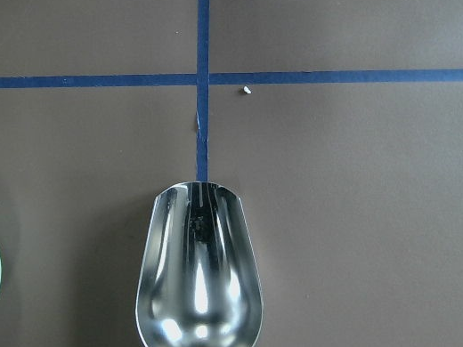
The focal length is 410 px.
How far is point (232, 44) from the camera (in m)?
0.357
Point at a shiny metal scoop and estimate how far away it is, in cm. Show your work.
Position in the image: (198, 300)
Edges: (140, 279), (258, 279)
Apparent size = 258 - 140 = 118 px
Real size ≈ 9.4 cm
Depth = focal length * real size / apparent size = 410 * 9.4 / 118 = 32.7 cm
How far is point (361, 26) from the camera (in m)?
0.348
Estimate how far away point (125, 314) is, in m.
0.360
